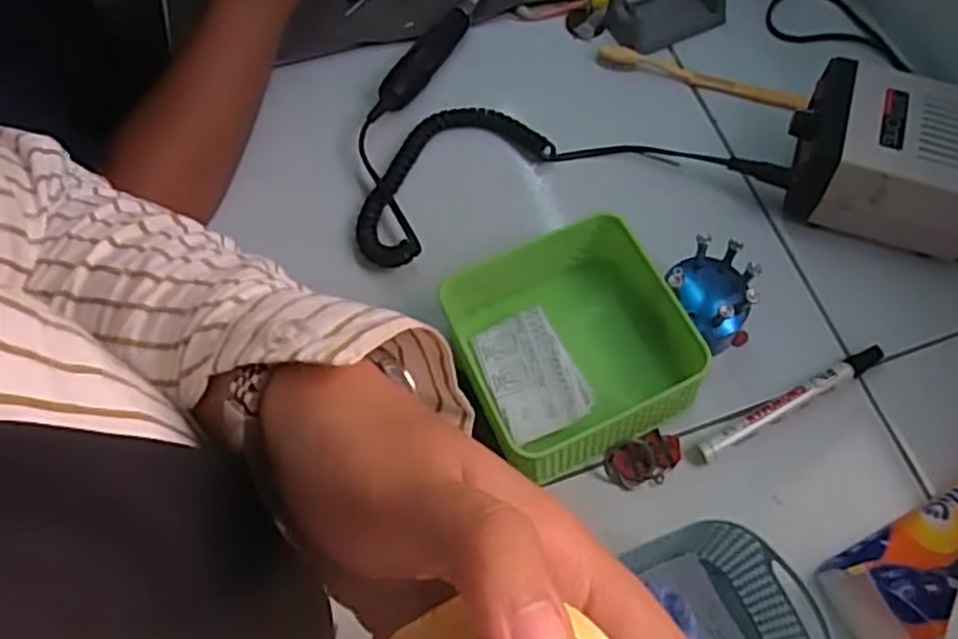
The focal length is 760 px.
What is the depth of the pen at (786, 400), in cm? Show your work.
Opposite edges: (690, 459), (882, 351)
True span parallel to the image plane ≈ 14.4 cm
Apparent span = sqrt((882 - 690)^2 + (459 - 351)^2) = 220 px
Distance = focal length * true span / apparent span = 760 * 14.4 / 220 = 49.7 cm
